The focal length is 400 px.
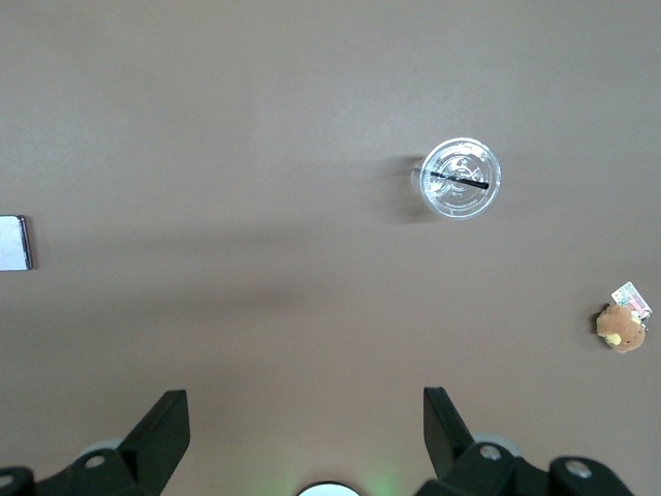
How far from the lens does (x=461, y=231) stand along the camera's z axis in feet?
2.077

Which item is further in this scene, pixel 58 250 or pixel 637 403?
pixel 637 403

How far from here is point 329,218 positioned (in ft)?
2.054

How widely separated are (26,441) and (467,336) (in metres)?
0.783

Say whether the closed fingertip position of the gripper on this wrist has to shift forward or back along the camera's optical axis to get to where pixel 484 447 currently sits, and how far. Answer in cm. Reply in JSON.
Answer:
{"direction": "back", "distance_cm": 5.8}

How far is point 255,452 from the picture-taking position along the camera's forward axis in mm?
701

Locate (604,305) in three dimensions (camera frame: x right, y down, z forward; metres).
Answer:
(0.452, 0.093, 0.659)

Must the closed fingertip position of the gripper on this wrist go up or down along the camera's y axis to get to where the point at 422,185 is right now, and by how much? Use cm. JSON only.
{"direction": "up", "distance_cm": 13.8}

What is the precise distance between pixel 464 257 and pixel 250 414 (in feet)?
1.471

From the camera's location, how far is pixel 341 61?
583mm

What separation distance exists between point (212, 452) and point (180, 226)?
40.1 cm

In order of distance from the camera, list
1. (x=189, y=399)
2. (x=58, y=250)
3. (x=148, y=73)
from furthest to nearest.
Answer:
(x=189, y=399)
(x=58, y=250)
(x=148, y=73)

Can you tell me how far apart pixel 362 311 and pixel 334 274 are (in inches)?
3.06

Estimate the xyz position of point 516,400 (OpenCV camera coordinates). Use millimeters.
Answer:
(320, 262, 690)

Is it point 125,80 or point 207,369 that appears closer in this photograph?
point 125,80

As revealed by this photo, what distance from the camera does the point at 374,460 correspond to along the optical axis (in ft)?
2.322

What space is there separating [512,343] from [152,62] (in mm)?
719

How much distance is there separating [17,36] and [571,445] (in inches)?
43.64

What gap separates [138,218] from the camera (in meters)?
0.622

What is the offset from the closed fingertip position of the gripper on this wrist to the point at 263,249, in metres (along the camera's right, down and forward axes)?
(-0.099, -0.060, 0.470)

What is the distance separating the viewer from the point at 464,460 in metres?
0.102

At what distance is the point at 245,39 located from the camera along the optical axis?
0.576 metres

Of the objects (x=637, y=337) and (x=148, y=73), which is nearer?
(x=148, y=73)

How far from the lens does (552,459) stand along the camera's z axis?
0.715m

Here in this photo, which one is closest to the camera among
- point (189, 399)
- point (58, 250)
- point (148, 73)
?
point (148, 73)

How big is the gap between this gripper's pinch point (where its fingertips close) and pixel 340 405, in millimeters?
563

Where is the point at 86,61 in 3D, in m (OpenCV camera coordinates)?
(-0.361, -0.275, 0.578)
